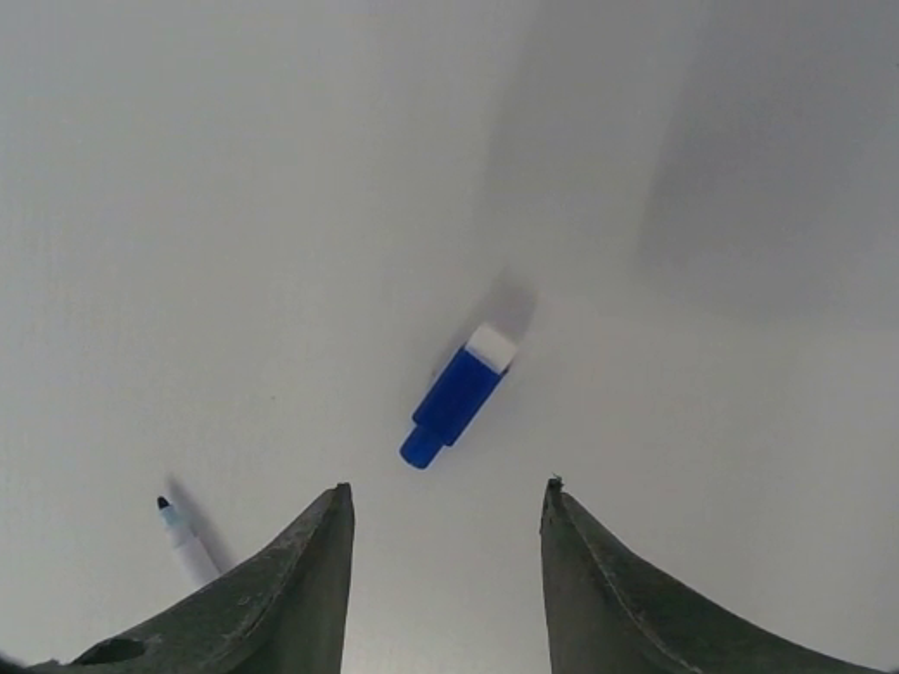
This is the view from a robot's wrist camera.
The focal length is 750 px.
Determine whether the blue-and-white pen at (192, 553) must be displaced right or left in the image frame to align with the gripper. right
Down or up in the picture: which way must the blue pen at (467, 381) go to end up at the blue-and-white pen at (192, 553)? down
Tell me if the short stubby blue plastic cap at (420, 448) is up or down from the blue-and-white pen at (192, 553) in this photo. up
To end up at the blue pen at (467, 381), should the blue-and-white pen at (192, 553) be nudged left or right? right
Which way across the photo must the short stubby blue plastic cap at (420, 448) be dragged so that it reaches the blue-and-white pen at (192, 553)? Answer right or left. left
